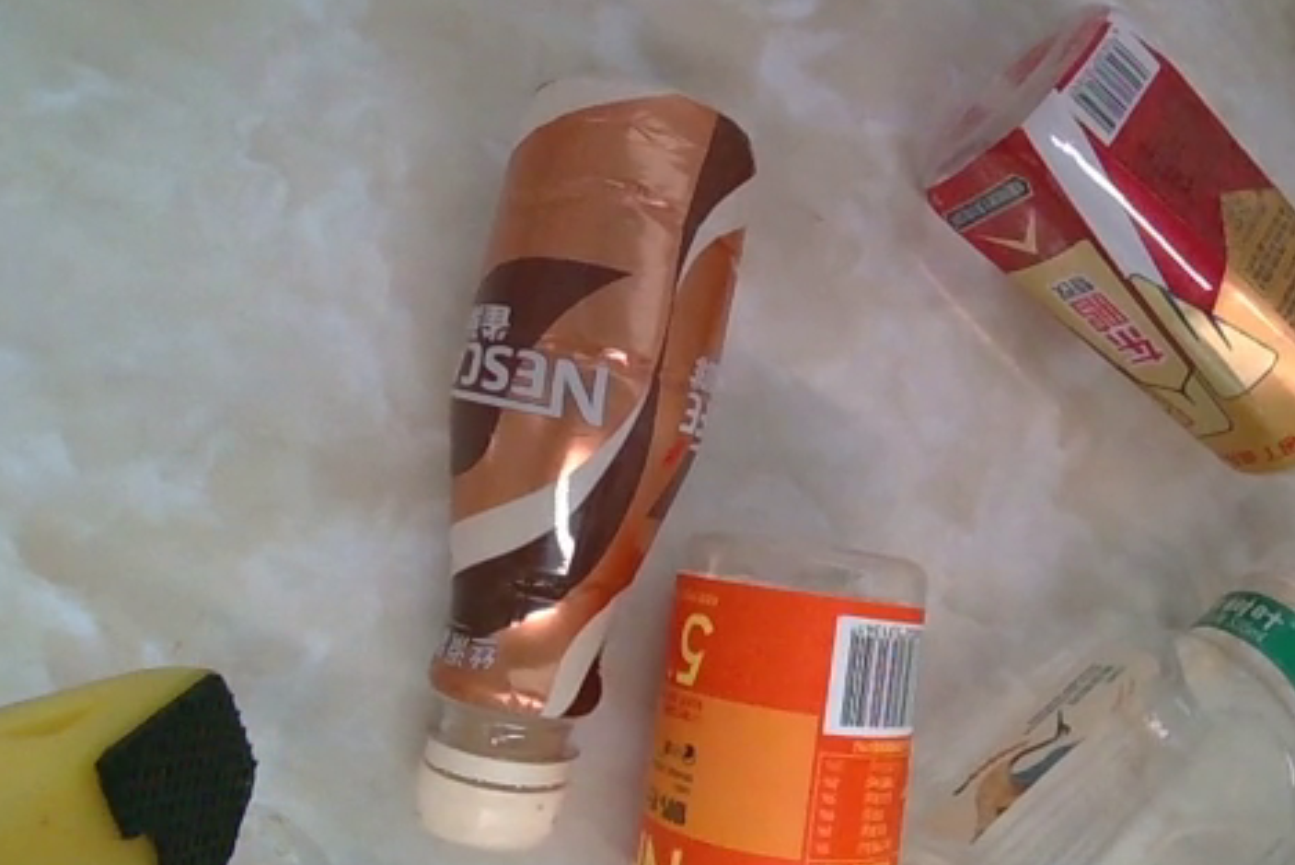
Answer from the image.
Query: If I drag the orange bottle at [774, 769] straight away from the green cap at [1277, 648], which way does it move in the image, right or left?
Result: left
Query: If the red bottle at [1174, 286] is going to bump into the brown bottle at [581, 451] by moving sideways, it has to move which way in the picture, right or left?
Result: left
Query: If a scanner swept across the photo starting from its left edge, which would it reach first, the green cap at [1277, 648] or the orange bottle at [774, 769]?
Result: the orange bottle
